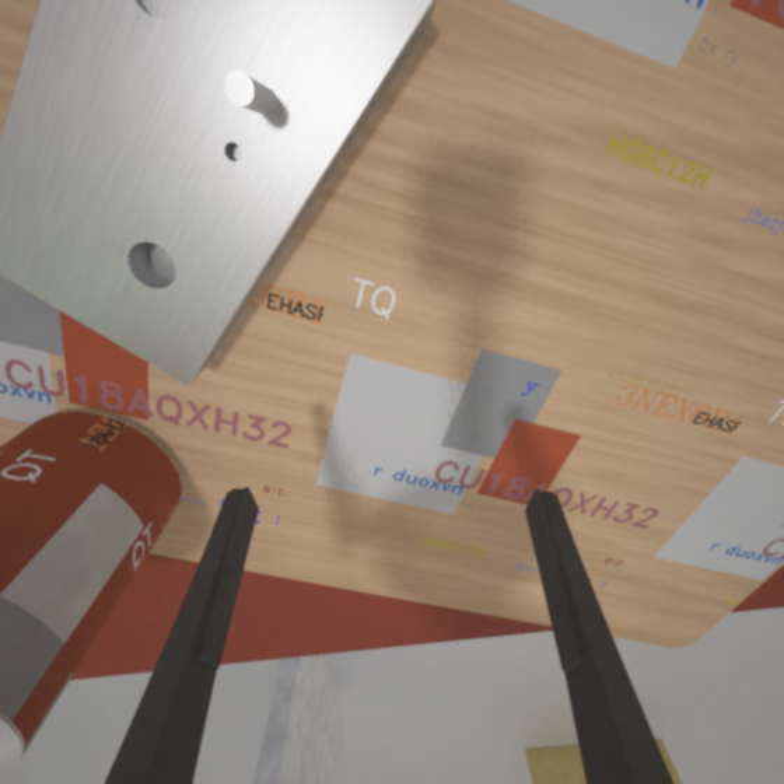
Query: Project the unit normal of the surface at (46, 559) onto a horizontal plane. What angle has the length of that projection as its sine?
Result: ~90°
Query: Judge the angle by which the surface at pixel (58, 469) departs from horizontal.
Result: ~90°
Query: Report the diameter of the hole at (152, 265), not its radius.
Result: ~1.5 cm
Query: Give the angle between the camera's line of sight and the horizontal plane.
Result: ~61°
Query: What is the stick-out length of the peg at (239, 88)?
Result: ~2.3 cm
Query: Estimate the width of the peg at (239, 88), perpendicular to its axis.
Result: ~0.7 cm
